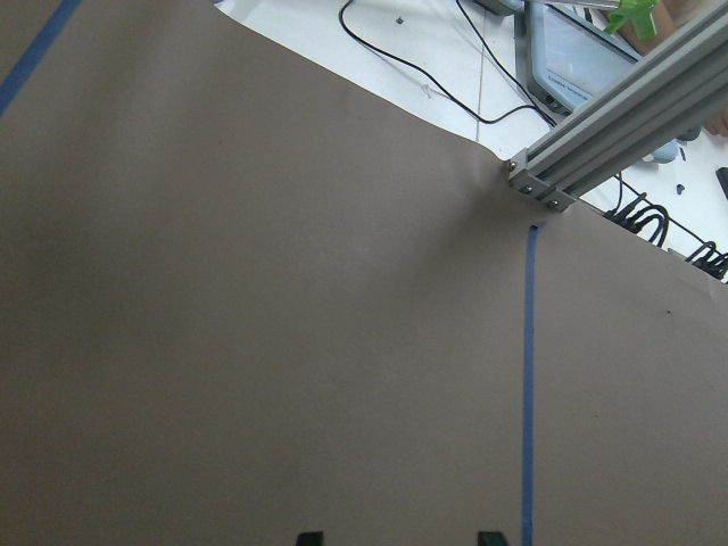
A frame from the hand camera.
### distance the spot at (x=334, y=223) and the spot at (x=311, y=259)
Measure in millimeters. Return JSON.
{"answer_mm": 37}

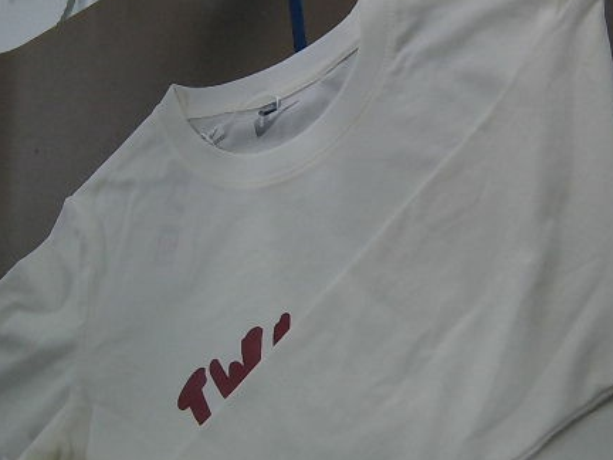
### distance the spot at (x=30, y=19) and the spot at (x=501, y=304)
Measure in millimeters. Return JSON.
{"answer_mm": 708}

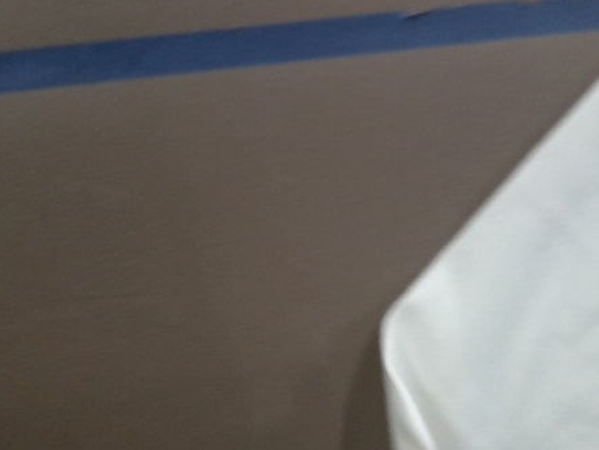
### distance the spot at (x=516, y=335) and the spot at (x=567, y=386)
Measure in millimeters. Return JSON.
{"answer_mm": 21}

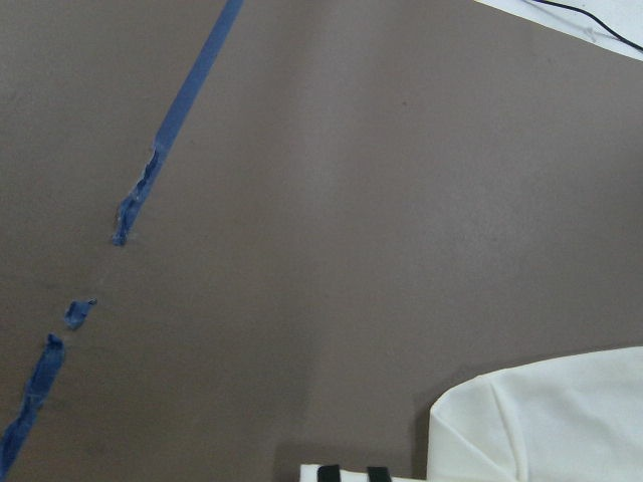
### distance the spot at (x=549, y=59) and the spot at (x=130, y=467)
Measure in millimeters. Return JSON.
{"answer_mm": 354}

